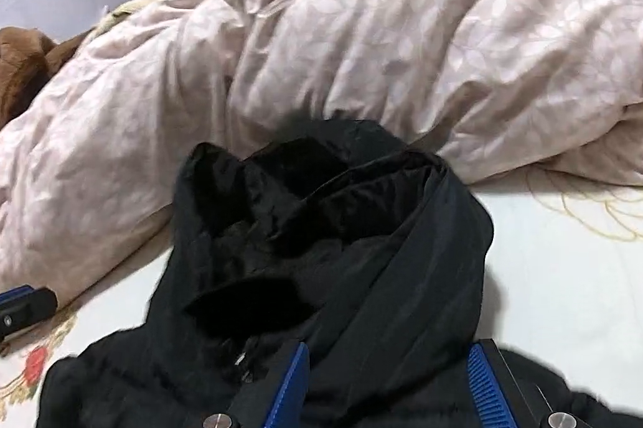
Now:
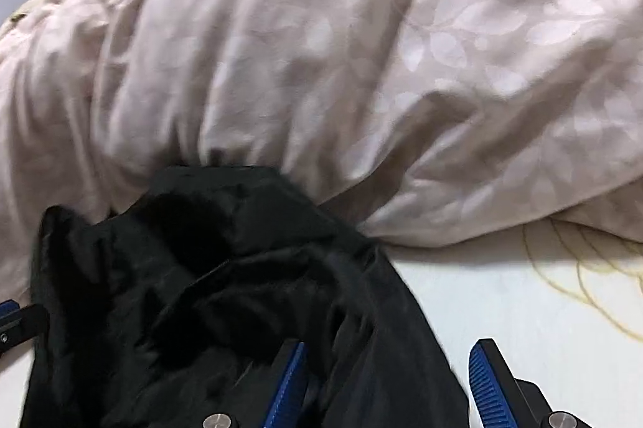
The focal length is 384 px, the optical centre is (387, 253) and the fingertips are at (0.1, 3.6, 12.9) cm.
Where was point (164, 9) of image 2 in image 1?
[302, 22]
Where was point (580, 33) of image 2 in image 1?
[548, 47]
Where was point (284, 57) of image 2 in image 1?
[386, 59]
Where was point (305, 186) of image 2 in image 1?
[394, 133]
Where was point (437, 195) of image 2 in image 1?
[470, 143]
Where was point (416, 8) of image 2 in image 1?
[458, 35]
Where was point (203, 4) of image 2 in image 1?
[333, 23]
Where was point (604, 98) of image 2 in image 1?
[564, 83]
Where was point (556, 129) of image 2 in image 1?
[537, 102]
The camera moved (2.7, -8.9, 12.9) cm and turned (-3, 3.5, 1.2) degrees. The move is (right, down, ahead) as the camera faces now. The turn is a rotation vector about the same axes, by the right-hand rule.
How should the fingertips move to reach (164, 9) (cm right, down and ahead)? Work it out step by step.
Match in image 1: (302, 22)
Lens distortion: too large to triangulate
Depth ≈ 15.9 cm
Right of the camera ≈ -12.8 cm
Down from the camera ≈ -14.1 cm
Offset = (right, down, depth) − fingertips = (-12.8, -14.1, 15.9) − (0.1, 3.6, 12.9) = (-12.9, -17.7, 3.0) cm
Would the fingertips close on that exact spot? no
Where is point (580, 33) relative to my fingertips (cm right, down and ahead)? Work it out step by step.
Match in image 1: (548, 47)
Lens distortion: too large to triangulate
Depth ≈ 14.1 cm
Right of the camera ≈ 9.0 cm
Down from the camera ≈ -10.3 cm
Offset = (right, down, depth) − fingertips = (9.0, -10.3, 14.1) − (0.1, 3.6, 12.9) = (8.9, -13.9, 1.2) cm
Would the fingertips close on that exact spot? no
